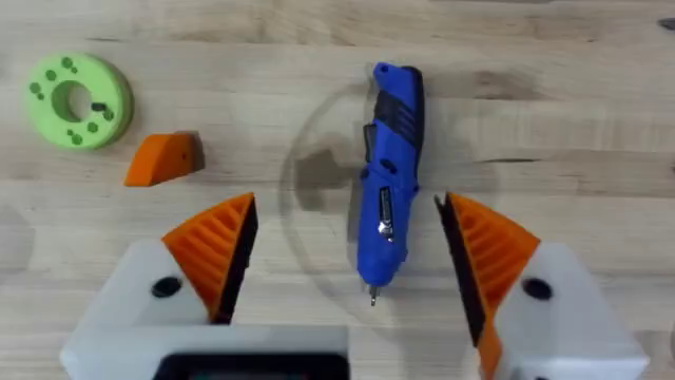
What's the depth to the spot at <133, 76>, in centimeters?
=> 36.9 cm
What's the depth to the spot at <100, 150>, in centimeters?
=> 37.9 cm
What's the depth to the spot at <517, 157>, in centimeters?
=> 38.0 cm
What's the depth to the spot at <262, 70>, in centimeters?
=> 36.8 cm
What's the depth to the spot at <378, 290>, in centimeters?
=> 39.5 cm
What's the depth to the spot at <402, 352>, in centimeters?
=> 40.9 cm
